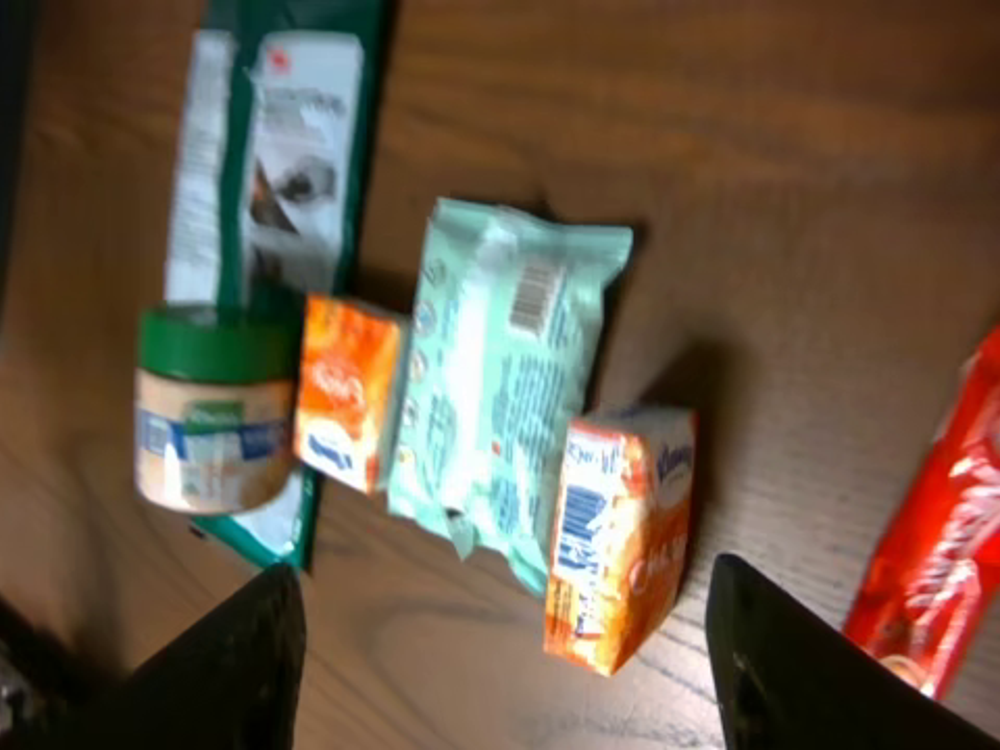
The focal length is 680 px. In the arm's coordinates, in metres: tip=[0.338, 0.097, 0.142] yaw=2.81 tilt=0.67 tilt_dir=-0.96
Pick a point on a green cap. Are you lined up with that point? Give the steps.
Green cap: pixel (205, 344)
Going straight down, the gripper lands at: (744, 460)
Gap right in the picture ≈ -0.198 m
Gap up in the picture ≈ 0.037 m
Picture right, in the arm's axes = (cos(yaw), sin(yaw)) = (cos(2.81), sin(2.81)) = (-0.946, 0.326)
Picture up, in the arm's axes = (-sin(yaw), cos(yaw)) = (-0.326, -0.946)
Move = gap right * picture right + gap up * picture up = -0.198 * (-0.946, 0.326) + 0.037 * (-0.326, -0.946) = (0.175, -0.100) m
Target = tip + move = (0.338, 0.097) + (0.175, -0.100) = (0.513, -0.003) m
Distance to move = sqrt(0.175^2 + (-0.100)^2) = 0.202 m
Lined up (within 0.02 m)? 0.202 >= 0.02, so no
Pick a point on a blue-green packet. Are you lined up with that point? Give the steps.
Blue-green packet: pixel (521, 271)
Going straight down, the gripper lands at: (744, 460)
Gap right in the picture ≈ -0.072 m
Gap up in the picture ≈ 0.063 m
Picture right, in the arm's axes = (cos(yaw), sin(yaw)) = (cos(2.81), sin(2.81)) = (-0.946, 0.326)
Picture up, in the arm's axes = (-sin(yaw), cos(yaw)) = (-0.326, -0.946)
Move = gap right * picture right + gap up * picture up = -0.072 * (-0.946, 0.326) + 0.063 * (-0.326, -0.946) = (0.048, -0.083) m
Target = tip + move = (0.338, 0.097) + (0.048, -0.083) = (0.386, 0.014) m
Distance to move = sqrt(0.048^2 + (-0.083)^2) = 0.096 m
Lined up (within 0.02 m)? 0.096 >= 0.02, so no
